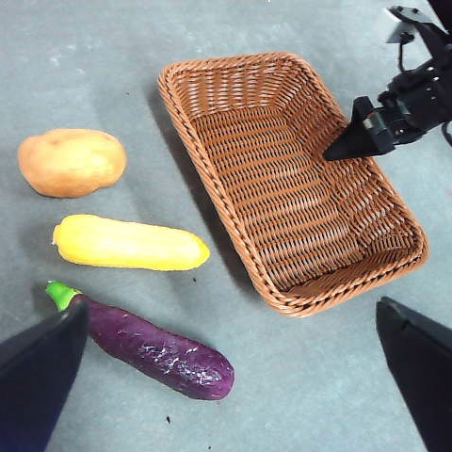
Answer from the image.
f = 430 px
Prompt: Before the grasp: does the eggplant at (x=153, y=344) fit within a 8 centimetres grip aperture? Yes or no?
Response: Yes

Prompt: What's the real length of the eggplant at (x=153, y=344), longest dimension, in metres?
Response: 0.155 metres

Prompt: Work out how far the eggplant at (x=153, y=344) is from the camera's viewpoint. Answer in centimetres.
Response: 33.2 centimetres

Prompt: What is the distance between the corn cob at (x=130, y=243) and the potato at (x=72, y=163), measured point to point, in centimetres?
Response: 8.8 centimetres

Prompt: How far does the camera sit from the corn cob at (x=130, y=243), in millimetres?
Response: 368 millimetres

